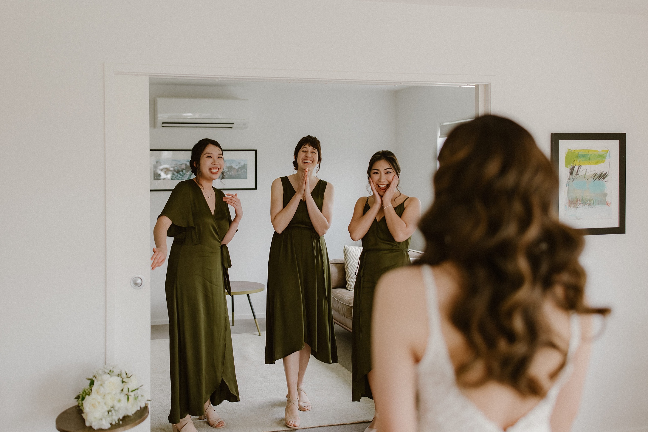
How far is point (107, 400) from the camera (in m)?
2.062
